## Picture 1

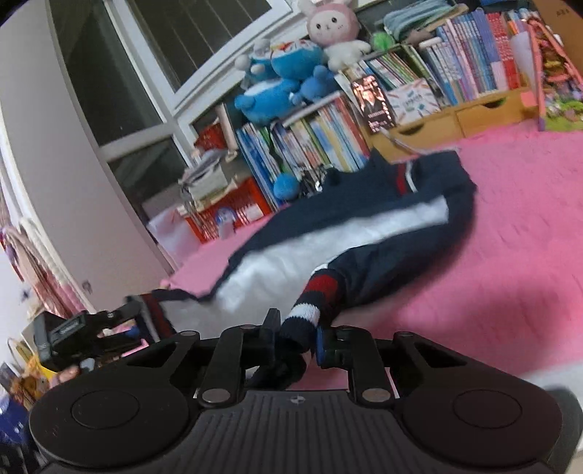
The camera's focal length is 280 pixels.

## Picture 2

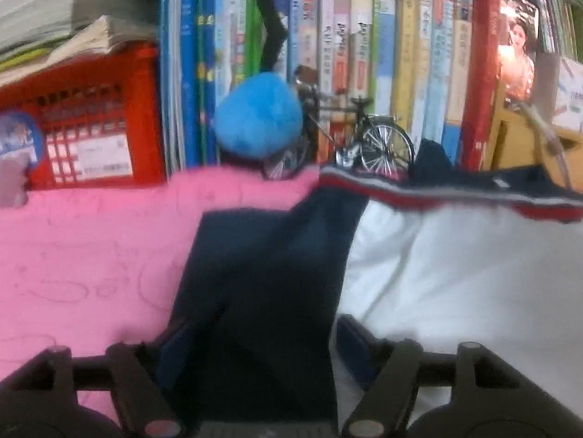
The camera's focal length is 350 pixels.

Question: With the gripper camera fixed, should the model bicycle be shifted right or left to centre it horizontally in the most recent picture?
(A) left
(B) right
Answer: A

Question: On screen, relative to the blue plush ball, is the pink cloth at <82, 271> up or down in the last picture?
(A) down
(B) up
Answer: A

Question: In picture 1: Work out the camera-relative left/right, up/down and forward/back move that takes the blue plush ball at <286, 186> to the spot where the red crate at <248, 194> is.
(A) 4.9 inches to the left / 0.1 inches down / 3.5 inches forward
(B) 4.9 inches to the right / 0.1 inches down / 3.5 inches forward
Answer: A

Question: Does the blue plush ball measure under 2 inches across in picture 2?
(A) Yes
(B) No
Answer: B

